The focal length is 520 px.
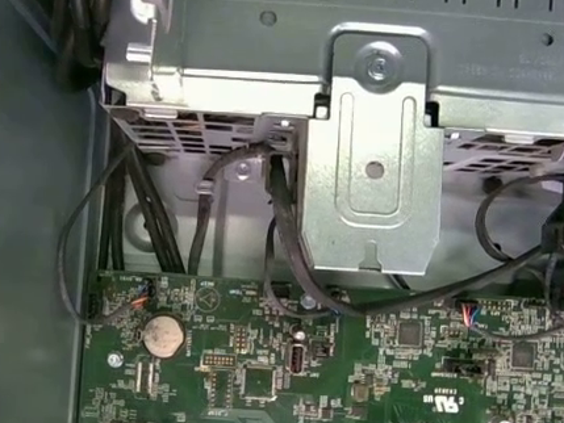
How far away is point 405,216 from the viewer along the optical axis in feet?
0.61

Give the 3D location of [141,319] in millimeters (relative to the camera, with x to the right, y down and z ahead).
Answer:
(-70, 54, 253)

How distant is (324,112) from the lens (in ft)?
0.63

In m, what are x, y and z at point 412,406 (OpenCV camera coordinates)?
(0.065, 0.098, 0.263)

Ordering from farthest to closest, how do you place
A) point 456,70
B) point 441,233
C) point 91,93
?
point 441,233 > point 91,93 > point 456,70

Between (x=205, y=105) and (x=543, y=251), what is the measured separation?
15.5cm

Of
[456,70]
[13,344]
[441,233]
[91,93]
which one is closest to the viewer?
[13,344]

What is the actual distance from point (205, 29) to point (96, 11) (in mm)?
38

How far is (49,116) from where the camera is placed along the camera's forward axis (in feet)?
0.63

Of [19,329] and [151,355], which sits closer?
[19,329]

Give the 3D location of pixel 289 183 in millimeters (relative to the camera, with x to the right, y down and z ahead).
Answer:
(3, -11, 205)

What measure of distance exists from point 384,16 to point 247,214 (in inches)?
4.85

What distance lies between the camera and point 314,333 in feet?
0.86

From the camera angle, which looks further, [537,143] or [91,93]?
[91,93]

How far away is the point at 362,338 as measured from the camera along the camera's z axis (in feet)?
0.87

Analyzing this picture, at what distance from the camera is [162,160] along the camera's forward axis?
0.28 m

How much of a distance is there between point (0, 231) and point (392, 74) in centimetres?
14.2

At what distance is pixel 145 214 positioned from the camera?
0.27 meters

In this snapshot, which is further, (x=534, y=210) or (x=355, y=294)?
(x=534, y=210)

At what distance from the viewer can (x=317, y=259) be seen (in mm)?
182

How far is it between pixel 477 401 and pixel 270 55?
19.9 cm

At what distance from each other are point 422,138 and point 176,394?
16.6 cm

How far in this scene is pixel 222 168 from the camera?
0.28 meters
